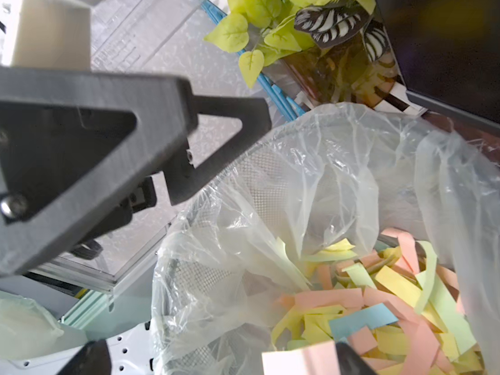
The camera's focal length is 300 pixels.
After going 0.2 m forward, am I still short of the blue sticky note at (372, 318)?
no
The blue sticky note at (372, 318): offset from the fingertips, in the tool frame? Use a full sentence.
In the end effector's frame, the offset from the fingertips to the blue sticky note at (372, 318) is 16.6 cm to the right, 17.7 cm down and 16.6 cm forward.
